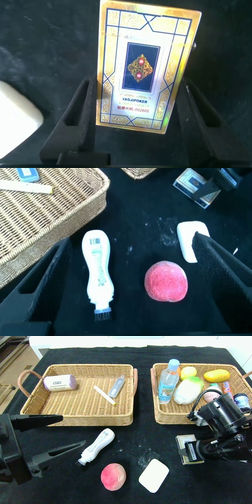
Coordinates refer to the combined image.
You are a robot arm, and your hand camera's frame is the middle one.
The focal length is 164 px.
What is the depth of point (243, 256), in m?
0.354
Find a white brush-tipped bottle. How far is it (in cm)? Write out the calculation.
Position in the image: (97, 274)
Endpoints: (94, 230), (102, 319)
Apparent span = sqrt((102 - 94)^2 + (319 - 230)^2) = 89 px
True span ≈ 14.6 cm
Depth = focal length * true span / apparent span = 164 * 14.6 / 89 = 26.9 cm
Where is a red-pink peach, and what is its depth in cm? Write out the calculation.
Position in the image: (166, 281)
Endpoints: (144, 281), (187, 281)
Apparent span = 187 - 144 = 43 px
True span ≈ 6.7 cm
Depth = focal length * true span / apparent span = 164 * 6.7 / 43 = 25.6 cm
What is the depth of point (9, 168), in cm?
33.7
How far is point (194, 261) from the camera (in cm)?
32.2
